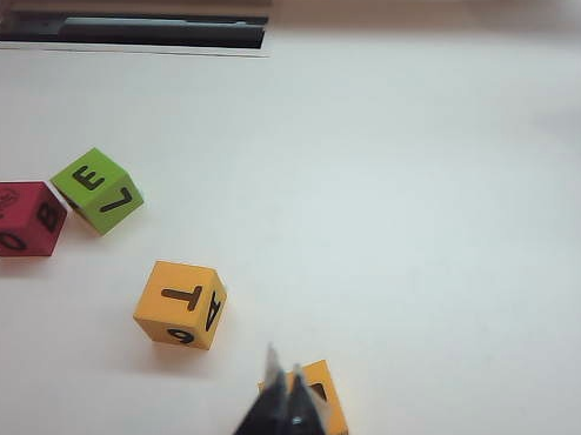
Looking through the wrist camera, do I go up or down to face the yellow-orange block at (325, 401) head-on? Down
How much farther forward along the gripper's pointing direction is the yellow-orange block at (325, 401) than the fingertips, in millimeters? 173 mm
